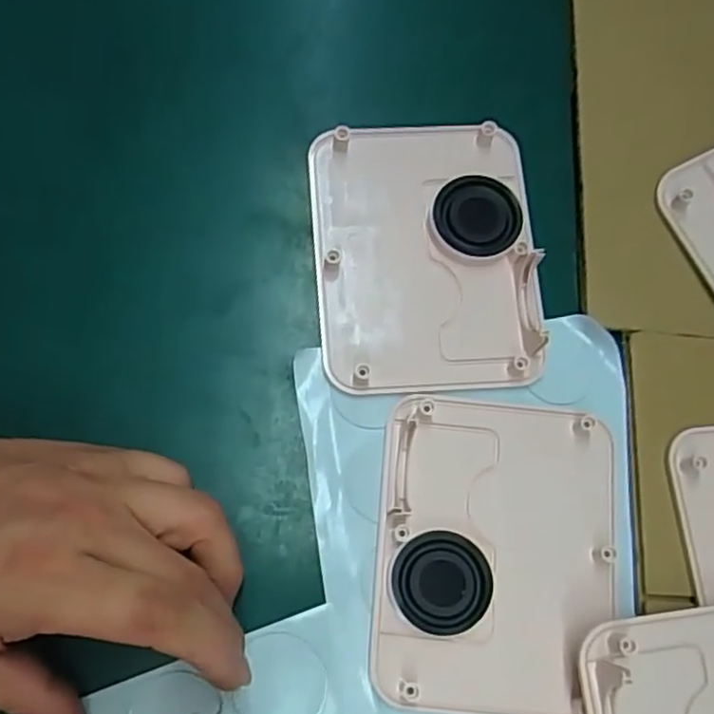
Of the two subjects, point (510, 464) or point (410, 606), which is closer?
point (410, 606)

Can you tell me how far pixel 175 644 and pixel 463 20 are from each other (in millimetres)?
335

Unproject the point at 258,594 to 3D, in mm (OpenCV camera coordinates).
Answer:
(-40, 96, 262)

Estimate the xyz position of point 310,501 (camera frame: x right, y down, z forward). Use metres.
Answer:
(-0.020, 0.060, 0.274)

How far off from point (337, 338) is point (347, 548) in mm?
90

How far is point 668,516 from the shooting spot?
11.29 inches

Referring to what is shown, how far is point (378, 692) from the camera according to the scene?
9.94 inches

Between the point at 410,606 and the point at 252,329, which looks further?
the point at 252,329

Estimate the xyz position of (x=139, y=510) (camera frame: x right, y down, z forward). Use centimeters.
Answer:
(-7.7, 5.4, 22.9)

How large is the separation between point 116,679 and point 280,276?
0.182m

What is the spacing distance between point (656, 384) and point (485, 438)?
7.8cm

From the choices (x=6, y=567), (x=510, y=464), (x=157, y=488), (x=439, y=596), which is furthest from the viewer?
(x=510, y=464)

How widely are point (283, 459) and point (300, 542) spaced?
0.116ft

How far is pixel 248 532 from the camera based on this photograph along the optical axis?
0.882 ft

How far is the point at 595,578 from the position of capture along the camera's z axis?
276 millimetres

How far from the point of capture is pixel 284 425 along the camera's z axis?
28.5cm

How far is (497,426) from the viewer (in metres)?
0.293

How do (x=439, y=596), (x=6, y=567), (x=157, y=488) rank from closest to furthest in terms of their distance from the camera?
(x=6, y=567) → (x=157, y=488) → (x=439, y=596)

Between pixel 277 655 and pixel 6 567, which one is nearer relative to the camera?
pixel 6 567

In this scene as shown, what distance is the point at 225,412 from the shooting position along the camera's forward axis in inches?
11.13

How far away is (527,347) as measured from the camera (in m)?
0.299

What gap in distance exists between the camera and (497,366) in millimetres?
300

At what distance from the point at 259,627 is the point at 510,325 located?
16.6 centimetres
